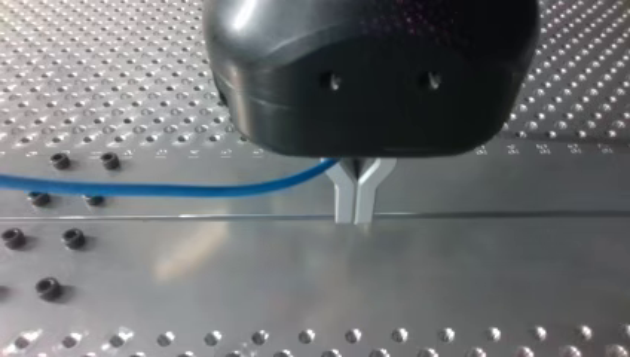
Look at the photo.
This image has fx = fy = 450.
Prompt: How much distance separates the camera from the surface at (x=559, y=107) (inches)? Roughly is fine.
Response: Close to 13 in.

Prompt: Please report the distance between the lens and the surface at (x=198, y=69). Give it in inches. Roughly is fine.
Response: The depth is 14 in.

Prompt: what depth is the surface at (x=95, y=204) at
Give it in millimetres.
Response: Its depth is about 250 mm.

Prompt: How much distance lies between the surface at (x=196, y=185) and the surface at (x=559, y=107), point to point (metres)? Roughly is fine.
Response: I'd say 0.25 m.

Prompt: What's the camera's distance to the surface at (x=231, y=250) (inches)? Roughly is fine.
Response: 9 in.

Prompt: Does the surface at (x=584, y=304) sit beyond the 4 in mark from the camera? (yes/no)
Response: Yes

